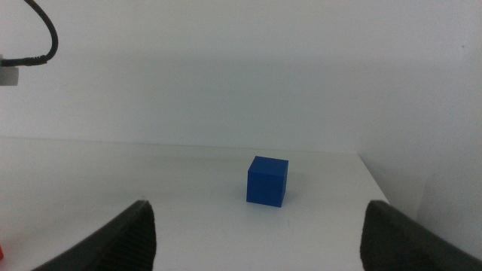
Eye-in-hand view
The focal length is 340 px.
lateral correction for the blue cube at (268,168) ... right 1.3in
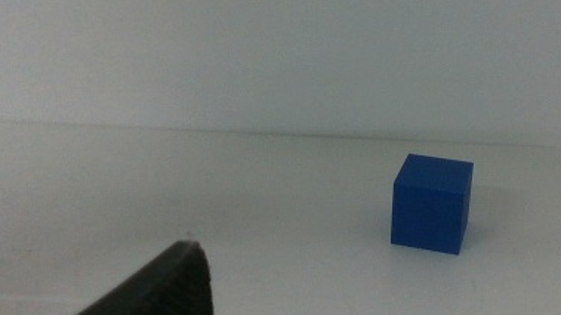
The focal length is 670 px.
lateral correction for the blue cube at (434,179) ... right 1.3in
